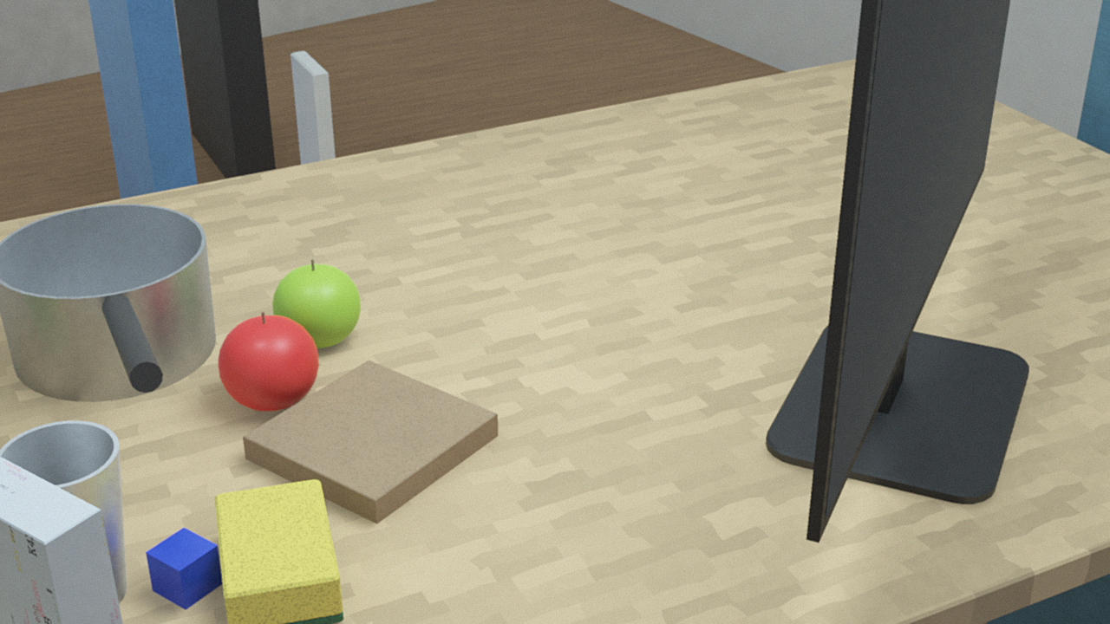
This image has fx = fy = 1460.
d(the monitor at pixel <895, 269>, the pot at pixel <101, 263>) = 70.4 cm.
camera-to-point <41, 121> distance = 420.2 cm.
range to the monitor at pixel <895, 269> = 93.7 cm.
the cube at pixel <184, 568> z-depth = 93.3 cm.
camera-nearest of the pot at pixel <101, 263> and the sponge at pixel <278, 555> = The sponge.
